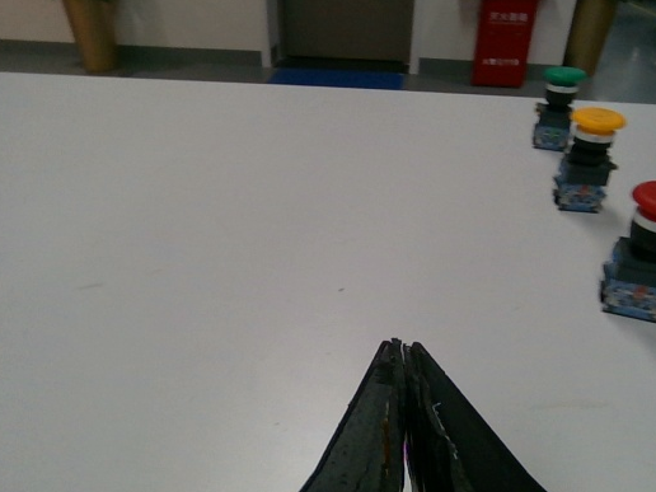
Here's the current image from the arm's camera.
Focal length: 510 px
Input: What's the camera's distance to pixel column 157, row 262 (centimetres)? Answer in a sentence.
Output: It's about 34.4 centimeters away.
Input: Is it the case that pixel column 596, row 244 lies farther from the camera than pixel column 276, row 397?
Output: Yes
Input: Please tell me the depth of pixel column 374, row 247 as seen from the camera. Report lengths in centimetres. Answer in a sentence.
Output: I'd say 35.5 centimeters.
